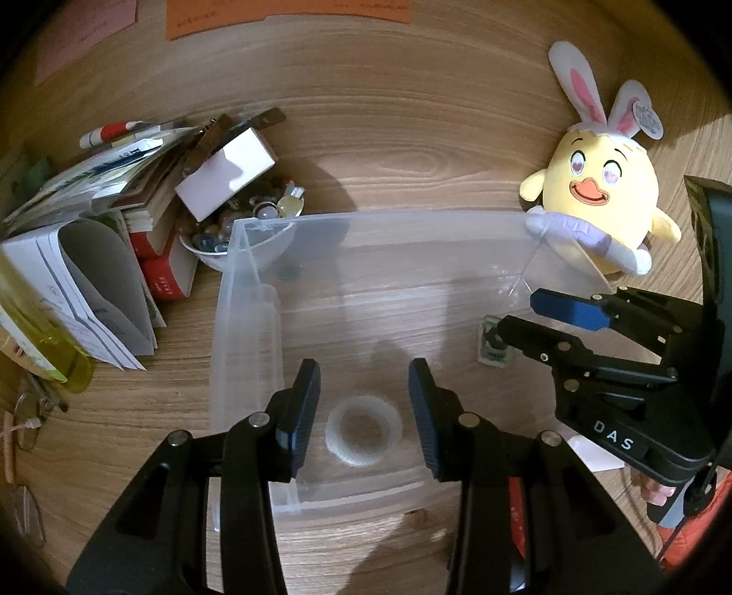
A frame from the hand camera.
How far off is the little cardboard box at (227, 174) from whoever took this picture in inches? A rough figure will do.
7

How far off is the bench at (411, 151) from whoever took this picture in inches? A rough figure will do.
10

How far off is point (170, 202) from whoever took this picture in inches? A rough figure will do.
6

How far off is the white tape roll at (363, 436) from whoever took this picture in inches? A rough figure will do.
6

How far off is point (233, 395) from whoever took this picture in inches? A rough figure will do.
4

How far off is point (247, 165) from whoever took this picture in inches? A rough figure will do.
7

